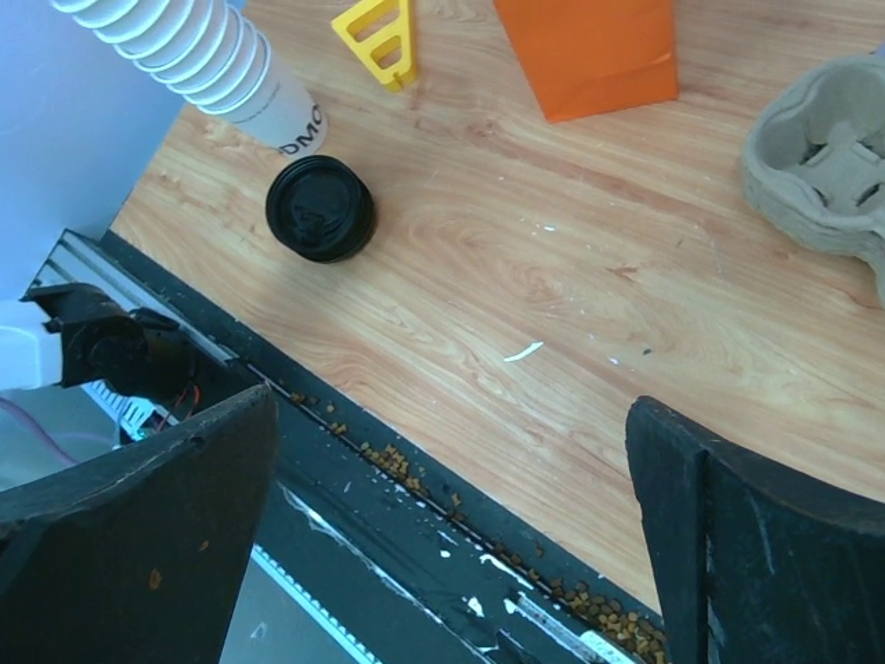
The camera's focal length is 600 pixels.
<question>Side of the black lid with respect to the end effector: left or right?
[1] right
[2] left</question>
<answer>[2] left</answer>
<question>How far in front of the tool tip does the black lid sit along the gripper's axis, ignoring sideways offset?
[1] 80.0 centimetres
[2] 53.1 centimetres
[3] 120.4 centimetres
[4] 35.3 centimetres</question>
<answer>[4] 35.3 centimetres</answer>
